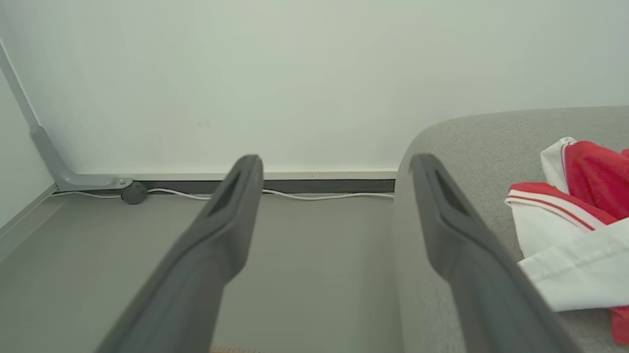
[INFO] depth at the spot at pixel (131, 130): 92 cm
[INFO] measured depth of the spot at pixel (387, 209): 86 cm
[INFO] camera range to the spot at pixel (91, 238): 90 cm
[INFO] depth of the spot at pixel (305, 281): 73 cm
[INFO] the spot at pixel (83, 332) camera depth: 70 cm
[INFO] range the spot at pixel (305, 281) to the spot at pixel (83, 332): 40 cm
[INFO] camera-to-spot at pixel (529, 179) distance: 37 cm
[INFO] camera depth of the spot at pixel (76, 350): 67 cm
